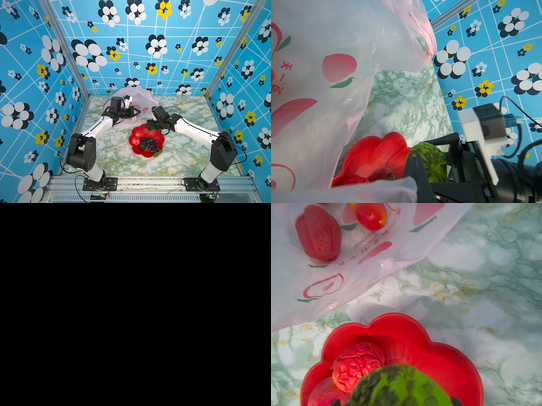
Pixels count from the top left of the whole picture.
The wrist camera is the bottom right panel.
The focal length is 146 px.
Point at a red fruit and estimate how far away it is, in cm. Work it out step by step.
Position in the image: (318, 232)
Opposite edges: (305, 253), (333, 217)
Apparent span = √((333 − 305)² + (253 − 217)²) = 46 px
Real span ≈ 8.0 cm
Depth = focal length × real span ÷ apparent span = 146 × 8.0 ÷ 46 = 25.4 cm
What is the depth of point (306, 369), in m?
0.284
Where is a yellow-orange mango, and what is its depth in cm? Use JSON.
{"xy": [367, 211], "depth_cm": 23.1}
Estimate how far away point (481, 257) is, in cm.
21.1
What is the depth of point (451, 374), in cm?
17.8
